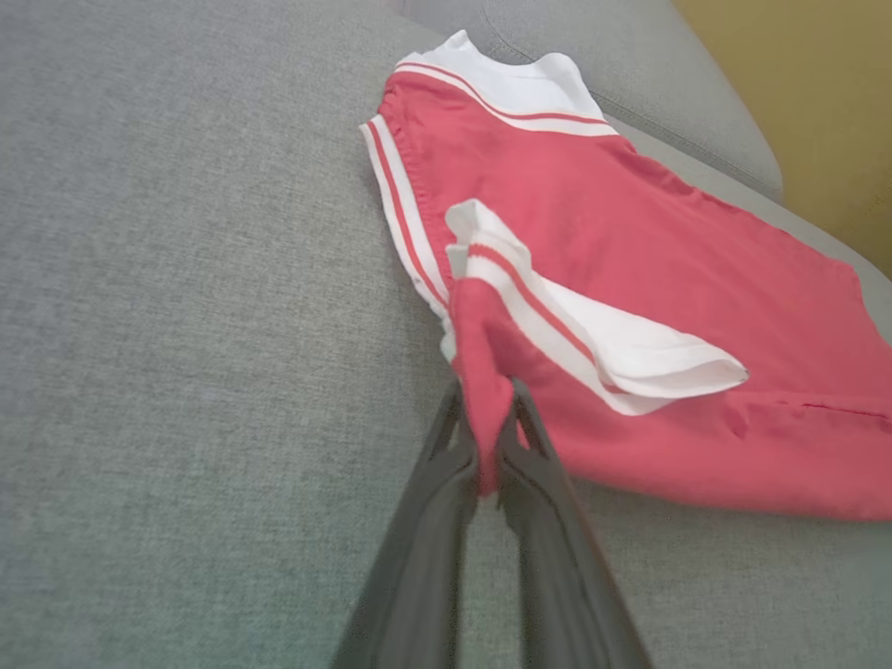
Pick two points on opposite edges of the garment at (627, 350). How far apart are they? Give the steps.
Physical size: about 28.6 cm
Edge pixels: (371, 160), (855, 519)
Apparent size = sqrt((855 - 371)^2 + (519 - 160)^2) = 603 px
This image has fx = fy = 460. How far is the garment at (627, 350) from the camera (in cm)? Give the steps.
Distance = focal length * physical size / apparent size = 460 * 28.6 / 603 = 21.8 cm
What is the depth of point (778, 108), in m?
0.782
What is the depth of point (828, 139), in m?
0.692
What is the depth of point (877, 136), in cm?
63.2
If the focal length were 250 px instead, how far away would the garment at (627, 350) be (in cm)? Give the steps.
Distance = focal length * physical size / apparent size = 250 * 28.6 / 603 = 11.9 cm
